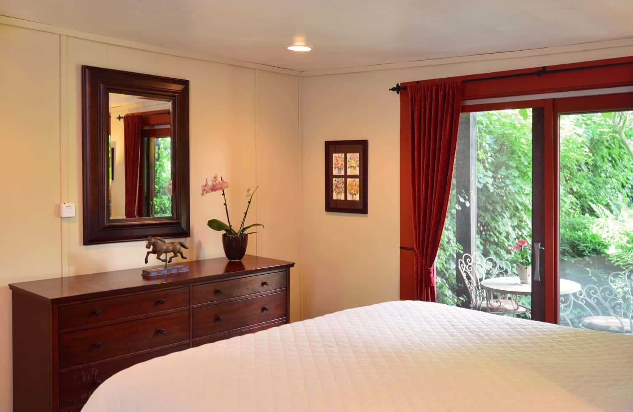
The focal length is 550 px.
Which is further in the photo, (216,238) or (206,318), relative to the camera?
(216,238)

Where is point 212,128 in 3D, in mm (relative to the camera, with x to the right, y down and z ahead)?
(-796, -594, 4211)

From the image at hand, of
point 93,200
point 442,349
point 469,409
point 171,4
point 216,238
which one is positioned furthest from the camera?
point 216,238

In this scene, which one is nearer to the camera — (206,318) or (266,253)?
(206,318)

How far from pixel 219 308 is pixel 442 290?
5.68 feet

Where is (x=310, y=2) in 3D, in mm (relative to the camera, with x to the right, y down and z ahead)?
(-32, -1049, 2846)

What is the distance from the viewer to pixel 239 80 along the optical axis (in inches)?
172

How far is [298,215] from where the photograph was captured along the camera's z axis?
490cm

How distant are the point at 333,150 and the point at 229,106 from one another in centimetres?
95

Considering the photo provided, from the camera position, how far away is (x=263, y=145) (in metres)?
4.59

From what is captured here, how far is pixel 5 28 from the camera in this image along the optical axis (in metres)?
3.12

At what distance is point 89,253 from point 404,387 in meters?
2.44

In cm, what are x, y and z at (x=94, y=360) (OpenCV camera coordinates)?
(-120, 83, 298)

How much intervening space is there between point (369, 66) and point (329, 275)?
178 centimetres

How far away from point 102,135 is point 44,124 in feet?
1.15

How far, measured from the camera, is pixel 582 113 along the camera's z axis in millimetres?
3650

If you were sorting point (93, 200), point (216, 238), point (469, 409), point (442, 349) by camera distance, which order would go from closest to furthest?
point (469, 409) → point (442, 349) → point (93, 200) → point (216, 238)

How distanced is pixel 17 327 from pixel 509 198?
10.7 ft

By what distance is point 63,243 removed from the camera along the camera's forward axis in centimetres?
340

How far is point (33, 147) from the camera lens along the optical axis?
10.7ft

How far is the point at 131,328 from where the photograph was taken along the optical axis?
3152 millimetres

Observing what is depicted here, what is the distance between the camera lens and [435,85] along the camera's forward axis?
13.4 ft
